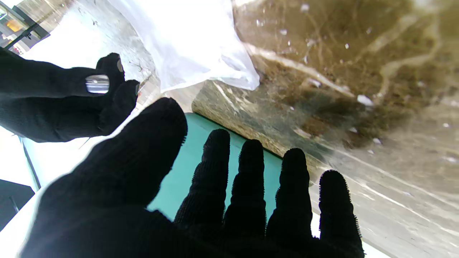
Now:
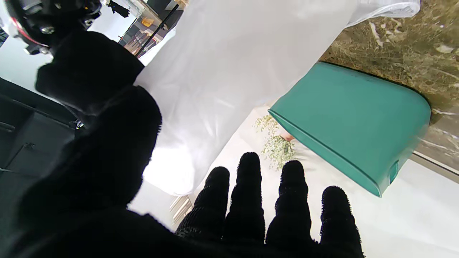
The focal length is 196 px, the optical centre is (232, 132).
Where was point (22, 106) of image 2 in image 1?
out of view
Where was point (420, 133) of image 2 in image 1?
hidden
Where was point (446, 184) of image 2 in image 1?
hidden
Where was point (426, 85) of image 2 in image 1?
hidden
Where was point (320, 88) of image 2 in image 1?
[186, 150]
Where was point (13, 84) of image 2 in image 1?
out of view
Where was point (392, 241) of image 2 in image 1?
out of view
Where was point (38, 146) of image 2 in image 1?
out of view
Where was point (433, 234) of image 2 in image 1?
out of view
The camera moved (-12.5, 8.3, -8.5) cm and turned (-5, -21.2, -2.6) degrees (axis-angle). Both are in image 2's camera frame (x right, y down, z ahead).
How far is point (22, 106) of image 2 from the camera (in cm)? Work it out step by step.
Same point in image 1: out of view, so can't triangulate
Depth: about 291.5 cm
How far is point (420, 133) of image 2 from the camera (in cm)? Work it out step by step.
Same point in image 1: hidden, so can't triangulate
Depth: about 30.1 cm
